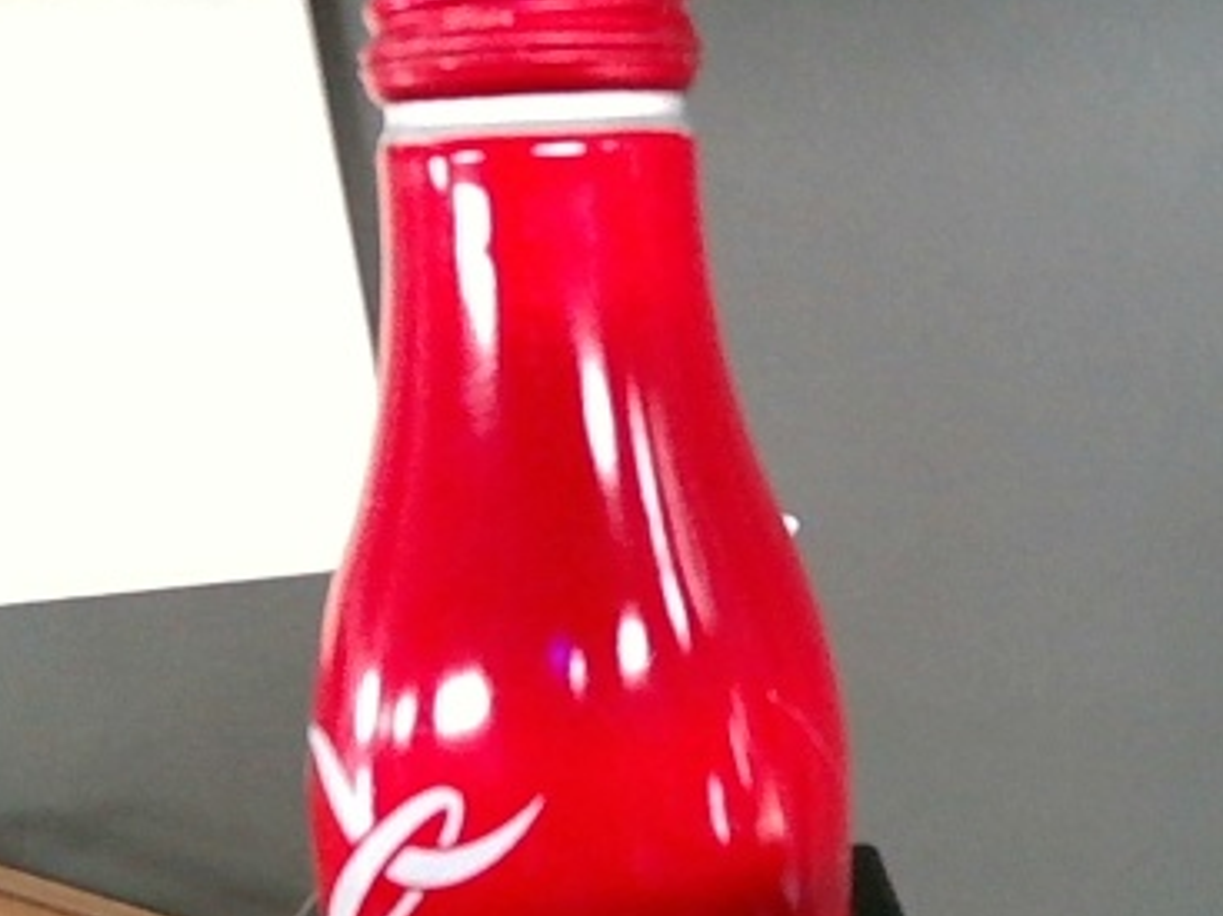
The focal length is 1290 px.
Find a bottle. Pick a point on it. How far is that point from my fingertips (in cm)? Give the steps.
Where the fingertips would meet: pixel (598, 905), depth ≈ 15.5 cm
Bottle: pixel (578, 754), depth ≈ 10.1 cm
Forward = object depth − fingertip depth = 10.1 − 15.5 = -5.4 cm
Right of the fingertips ≈ 0.2 cm
Down from the fingertips ≈ -3.1 cm
Total distance = √(forward² + right² + down²) = √((-5.4)² + 0.2² + (-3.1)²) = 6.2 cm
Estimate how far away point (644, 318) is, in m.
0.104
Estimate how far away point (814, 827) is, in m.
0.111
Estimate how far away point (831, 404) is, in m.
0.457
